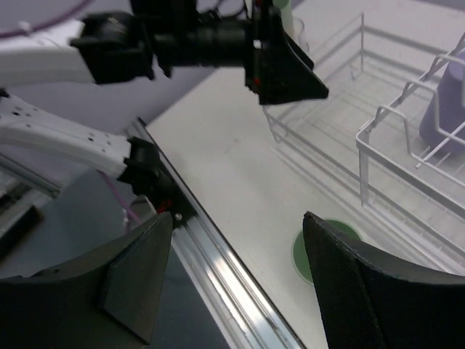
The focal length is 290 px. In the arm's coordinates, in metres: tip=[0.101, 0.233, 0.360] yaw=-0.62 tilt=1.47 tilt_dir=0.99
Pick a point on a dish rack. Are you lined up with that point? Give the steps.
Dish rack: at (364, 138)
Going straight down, the gripper lands at: (319, 313)
Offset right in the image ≈ 0.091 m
Offset up in the image ≈ 0.123 m
Image right, in the arm's axes = (cos(yaw), sin(yaw)) = (cos(-0.62), sin(-0.62)) = (0.814, -0.581)
Image up, in the arm's axes = (-sin(yaw), cos(yaw)) = (0.581, 0.814)
Move = offset right * image right + offset up * image up = 0.091 * (0.814, -0.581) + 0.123 * (0.581, 0.814) = (0.146, 0.047) m
New position = tip + move = (0.101, 0.233) + (0.146, 0.047) = (0.247, 0.280) m
Distance to move = sqrt(0.146^2 + 0.047^2) = 0.153 m
Lined up (within 0.02 m)? 0.153 >= 0.02, so no
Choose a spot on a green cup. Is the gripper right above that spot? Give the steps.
Green cup: at (299, 254)
Going straight down, the gripper lands at: (319, 313)
Offset right in the image ≈ -0.003 m
Offset up in the image ≈ 0.053 m
Image right, in the arm's axes = (cos(yaw), sin(yaw)) = (cos(-0.62), sin(-0.62)) = (0.814, -0.581)
Image up, in the arm's axes = (-sin(yaw), cos(yaw)) = (0.581, 0.814)
Move = offset right * image right + offset up * image up = -0.003 * (0.814, -0.581) + 0.053 * (0.581, 0.814) = (0.028, 0.045) m
New position = tip + move = (0.101, 0.233) + (0.028, 0.045) = (0.129, 0.278) m
Distance to move = sqrt(0.028^2 + 0.045^2) = 0.053 m
Lined up (within 0.02 m)? 0.053 >= 0.02, so no
